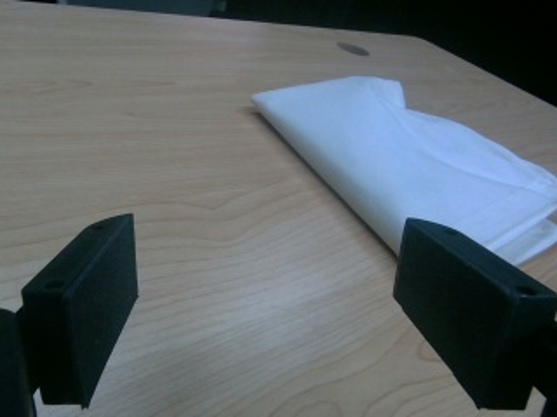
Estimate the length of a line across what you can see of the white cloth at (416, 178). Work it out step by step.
True size ≈ 22.5 cm
Edge pixels: (268, 91), (539, 251)
Size in pixels = √((539 - 268)² + (251 - 91)²) = 315 px
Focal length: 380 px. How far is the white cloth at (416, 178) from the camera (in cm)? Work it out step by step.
Depth = focal length × true size / size in pixels = 380 × 22.5 / 315 = 27.1 cm
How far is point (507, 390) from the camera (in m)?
0.069
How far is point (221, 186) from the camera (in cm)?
23.7
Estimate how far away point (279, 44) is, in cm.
48.9
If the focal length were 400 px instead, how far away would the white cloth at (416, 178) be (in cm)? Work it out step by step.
Depth = focal length × true size / size in pixels = 400 × 22.5 / 315 = 28.6 cm
